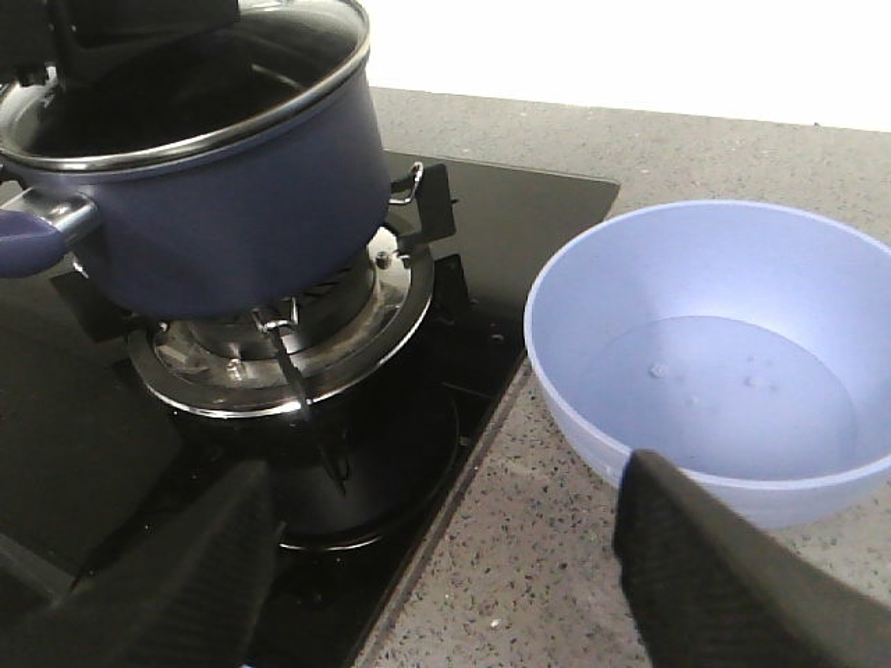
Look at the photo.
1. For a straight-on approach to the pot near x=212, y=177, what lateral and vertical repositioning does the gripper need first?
Translate 8.8 cm left and 3.0 cm up.
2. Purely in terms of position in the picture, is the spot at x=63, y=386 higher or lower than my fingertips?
In the picture, the spot at x=63, y=386 appears higher than the fingertips.
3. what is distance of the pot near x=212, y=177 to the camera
25.8 cm from the camera.
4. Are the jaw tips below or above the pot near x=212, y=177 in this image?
In the image, the jaw tips are below the pot near x=212, y=177.
